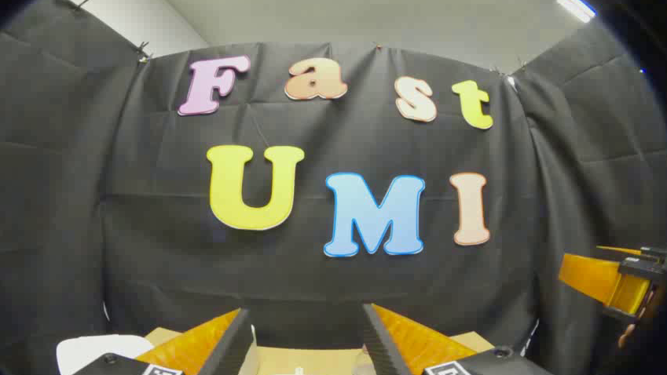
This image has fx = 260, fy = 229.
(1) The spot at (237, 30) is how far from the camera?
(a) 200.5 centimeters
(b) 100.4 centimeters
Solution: (a)
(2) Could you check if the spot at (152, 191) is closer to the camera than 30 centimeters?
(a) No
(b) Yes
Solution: (a)
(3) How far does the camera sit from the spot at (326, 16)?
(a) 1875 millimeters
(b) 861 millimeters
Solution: (a)
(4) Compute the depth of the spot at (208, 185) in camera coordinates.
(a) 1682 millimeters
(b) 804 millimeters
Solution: (b)
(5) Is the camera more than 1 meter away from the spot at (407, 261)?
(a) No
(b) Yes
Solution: (a)
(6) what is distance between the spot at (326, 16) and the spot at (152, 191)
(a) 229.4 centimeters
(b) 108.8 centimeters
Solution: (a)
